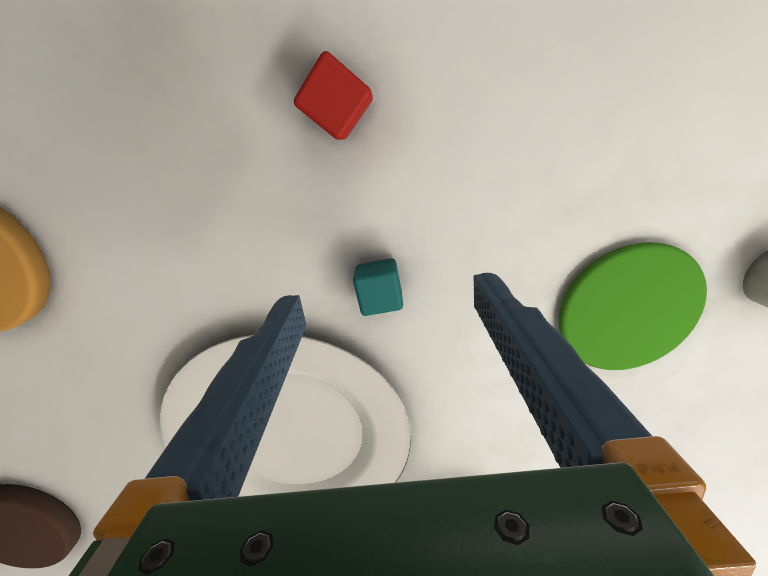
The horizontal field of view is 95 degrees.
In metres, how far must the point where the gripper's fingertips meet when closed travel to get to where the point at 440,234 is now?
0.086

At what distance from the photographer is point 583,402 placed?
0.270 ft

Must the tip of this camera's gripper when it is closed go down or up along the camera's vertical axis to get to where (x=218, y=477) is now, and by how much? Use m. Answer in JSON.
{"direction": "down", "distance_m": 0.038}

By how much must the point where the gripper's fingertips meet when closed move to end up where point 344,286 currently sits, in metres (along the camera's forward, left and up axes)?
(0.080, 0.029, 0.007)

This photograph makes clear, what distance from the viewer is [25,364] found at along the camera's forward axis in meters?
0.274

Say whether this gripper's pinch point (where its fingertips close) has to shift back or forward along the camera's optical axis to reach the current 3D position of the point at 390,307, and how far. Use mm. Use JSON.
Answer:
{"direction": "forward", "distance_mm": 56}

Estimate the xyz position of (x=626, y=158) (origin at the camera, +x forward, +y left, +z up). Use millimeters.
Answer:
(215, -148, 79)

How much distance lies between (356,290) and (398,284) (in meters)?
0.026

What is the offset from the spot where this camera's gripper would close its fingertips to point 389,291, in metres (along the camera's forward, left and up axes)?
(0.051, -0.002, 0.004)

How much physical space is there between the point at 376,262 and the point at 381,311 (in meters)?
0.034

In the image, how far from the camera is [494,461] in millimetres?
314

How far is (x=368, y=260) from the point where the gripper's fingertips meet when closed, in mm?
78

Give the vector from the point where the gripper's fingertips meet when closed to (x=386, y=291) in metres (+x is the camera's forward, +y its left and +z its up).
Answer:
(0.051, 0.000, 0.004)

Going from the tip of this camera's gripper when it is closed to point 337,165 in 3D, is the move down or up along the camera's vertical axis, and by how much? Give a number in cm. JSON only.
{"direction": "up", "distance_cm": 8.1}

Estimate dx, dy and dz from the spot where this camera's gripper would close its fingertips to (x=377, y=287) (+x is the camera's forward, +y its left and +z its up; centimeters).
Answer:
(5.0, 0.6, 0.6)

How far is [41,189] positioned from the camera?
22.3 centimetres

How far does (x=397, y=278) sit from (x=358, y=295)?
27 millimetres

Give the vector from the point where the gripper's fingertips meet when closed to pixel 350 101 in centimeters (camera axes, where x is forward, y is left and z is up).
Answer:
(0.9, 1.8, 9.9)

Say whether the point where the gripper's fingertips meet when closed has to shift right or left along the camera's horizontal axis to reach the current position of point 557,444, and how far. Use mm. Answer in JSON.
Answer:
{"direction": "right", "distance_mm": 40}

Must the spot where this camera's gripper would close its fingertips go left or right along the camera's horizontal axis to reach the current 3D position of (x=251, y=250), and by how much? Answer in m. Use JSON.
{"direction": "left", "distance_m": 0.091}
